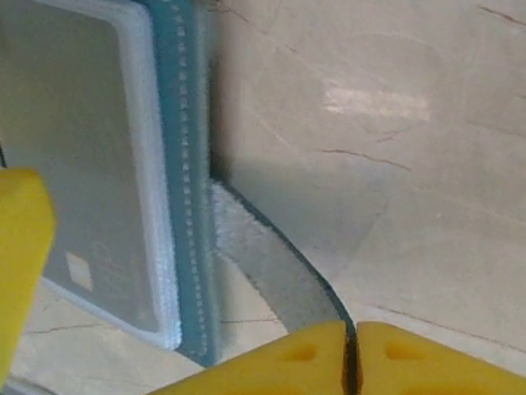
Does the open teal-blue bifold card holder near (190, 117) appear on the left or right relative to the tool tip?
Left.

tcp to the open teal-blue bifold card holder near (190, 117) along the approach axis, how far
3.9 centimeters.

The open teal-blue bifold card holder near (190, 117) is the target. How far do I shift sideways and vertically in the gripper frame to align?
Left by 3.2 centimeters; up by 2.3 centimeters.

